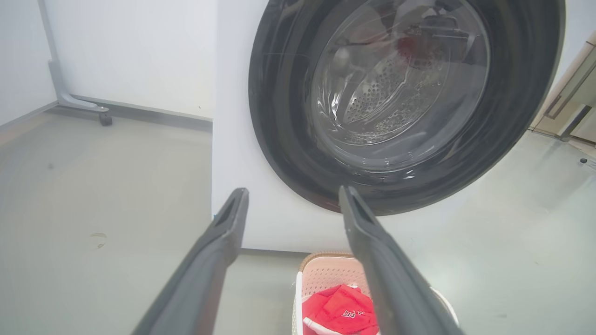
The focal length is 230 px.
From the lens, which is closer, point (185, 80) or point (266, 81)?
point (266, 81)

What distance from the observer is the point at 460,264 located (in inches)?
30.51

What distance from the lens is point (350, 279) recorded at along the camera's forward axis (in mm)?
552

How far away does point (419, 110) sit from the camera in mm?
419

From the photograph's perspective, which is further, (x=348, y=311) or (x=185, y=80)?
(x=185, y=80)

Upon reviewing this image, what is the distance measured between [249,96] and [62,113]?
1.250m

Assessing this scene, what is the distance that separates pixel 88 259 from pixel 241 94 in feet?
1.823

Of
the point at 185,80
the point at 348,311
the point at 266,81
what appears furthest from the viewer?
the point at 185,80

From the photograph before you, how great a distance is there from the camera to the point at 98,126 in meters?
1.017

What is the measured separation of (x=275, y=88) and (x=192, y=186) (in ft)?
2.002

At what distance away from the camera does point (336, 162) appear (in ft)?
1.432

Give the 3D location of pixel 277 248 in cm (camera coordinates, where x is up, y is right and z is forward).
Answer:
(-19.0, -5.3, 62.3)

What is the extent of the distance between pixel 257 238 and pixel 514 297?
85.4 centimetres

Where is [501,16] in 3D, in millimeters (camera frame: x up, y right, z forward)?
(229, 290, 300)

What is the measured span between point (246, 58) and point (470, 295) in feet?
2.890

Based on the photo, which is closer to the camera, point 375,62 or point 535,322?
point 375,62

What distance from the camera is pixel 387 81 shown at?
0.399 meters

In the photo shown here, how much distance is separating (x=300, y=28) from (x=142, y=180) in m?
0.761

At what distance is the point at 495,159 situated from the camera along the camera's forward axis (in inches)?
15.58

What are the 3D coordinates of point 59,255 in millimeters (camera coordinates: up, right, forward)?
(-185, -572, 522)

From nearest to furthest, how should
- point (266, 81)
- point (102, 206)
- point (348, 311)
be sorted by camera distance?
point (266, 81) → point (348, 311) → point (102, 206)

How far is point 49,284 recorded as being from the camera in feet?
1.530

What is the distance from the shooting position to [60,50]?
90.4 cm
